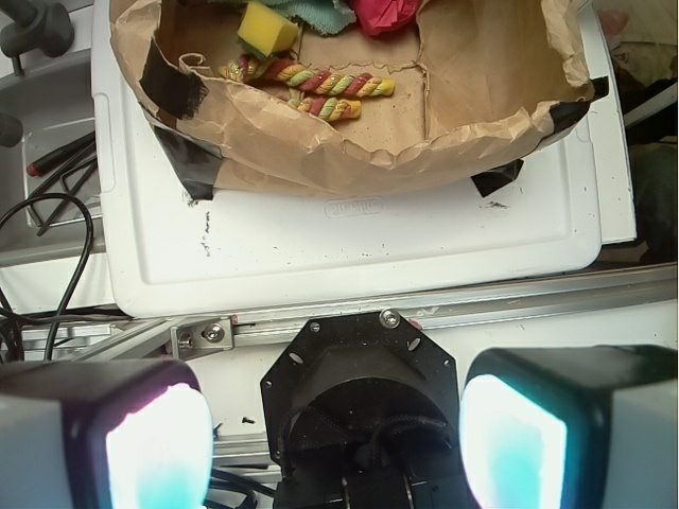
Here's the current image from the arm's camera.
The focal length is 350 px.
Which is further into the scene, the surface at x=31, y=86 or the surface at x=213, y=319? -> the surface at x=31, y=86
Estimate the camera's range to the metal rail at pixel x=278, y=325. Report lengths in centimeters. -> around 28.8 cm
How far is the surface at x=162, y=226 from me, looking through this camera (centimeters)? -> around 29.5 cm
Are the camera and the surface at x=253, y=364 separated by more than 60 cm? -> no
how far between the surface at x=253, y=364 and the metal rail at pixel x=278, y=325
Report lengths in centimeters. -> around 3.9 cm
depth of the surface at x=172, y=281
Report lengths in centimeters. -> around 29.3 cm
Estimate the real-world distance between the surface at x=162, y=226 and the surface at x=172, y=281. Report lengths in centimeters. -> around 4.8 cm
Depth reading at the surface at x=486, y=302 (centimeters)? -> around 27.6 cm
